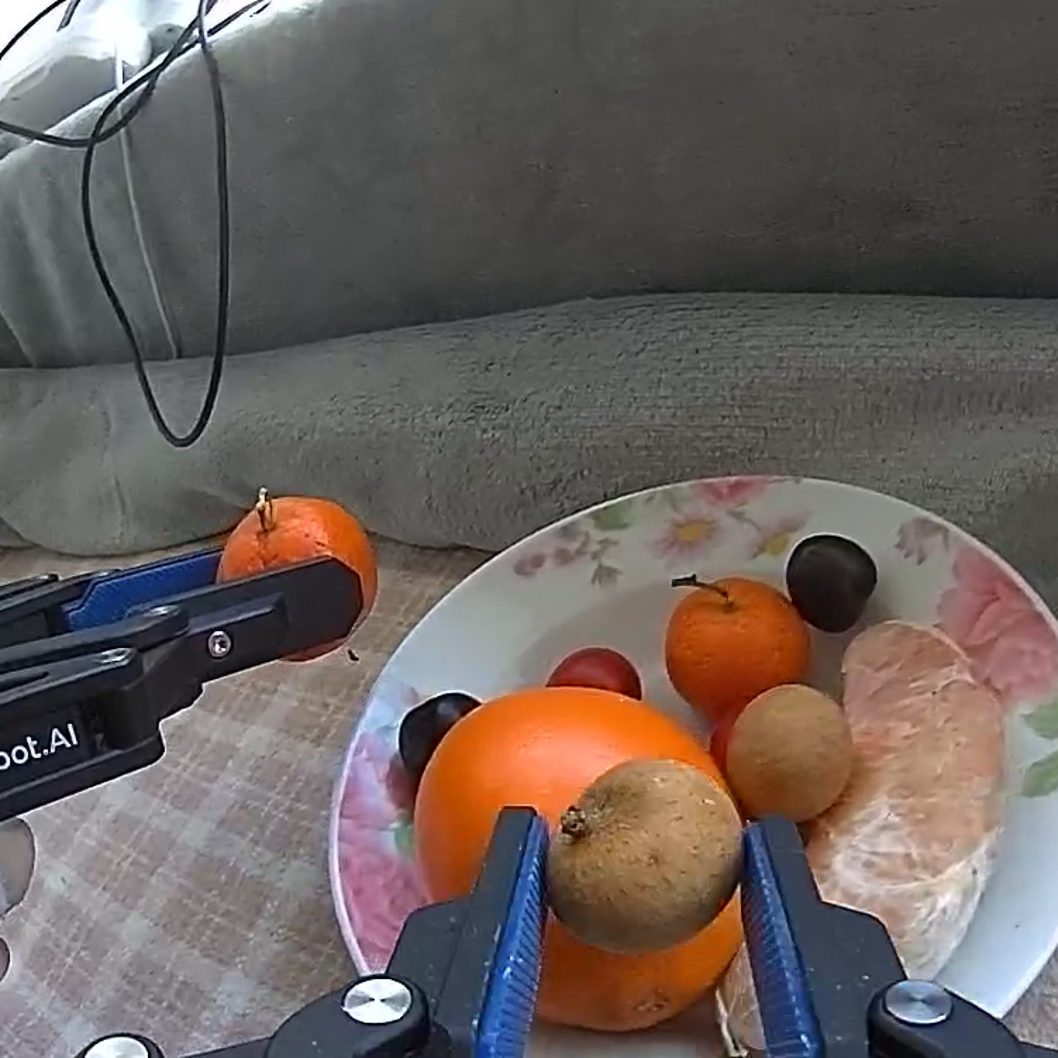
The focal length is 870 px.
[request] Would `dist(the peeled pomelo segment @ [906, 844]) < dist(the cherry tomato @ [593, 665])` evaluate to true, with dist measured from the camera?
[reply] Yes.
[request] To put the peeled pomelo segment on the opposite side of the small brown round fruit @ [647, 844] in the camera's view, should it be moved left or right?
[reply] Left.
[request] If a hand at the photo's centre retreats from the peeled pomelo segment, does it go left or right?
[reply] Left.
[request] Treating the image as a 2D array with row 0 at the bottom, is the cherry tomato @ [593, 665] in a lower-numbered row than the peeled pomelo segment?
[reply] No.
